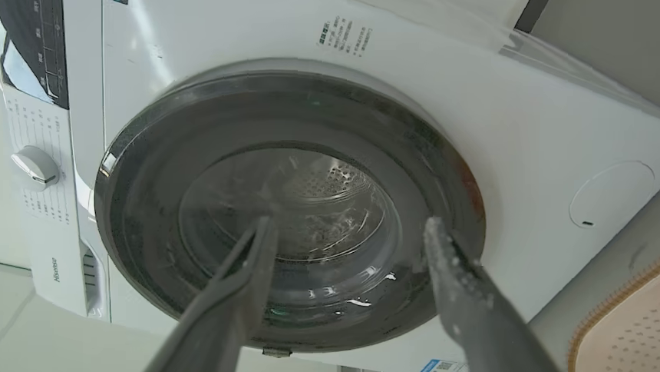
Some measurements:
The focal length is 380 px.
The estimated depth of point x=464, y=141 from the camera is 451 millimetres.
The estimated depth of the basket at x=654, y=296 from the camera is 375 millimetres.
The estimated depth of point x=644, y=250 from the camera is 529 millimetres.
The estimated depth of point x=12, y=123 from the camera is 482 millimetres.
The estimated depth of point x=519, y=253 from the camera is 566 millimetres.
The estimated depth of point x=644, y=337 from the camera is 412 millimetres.
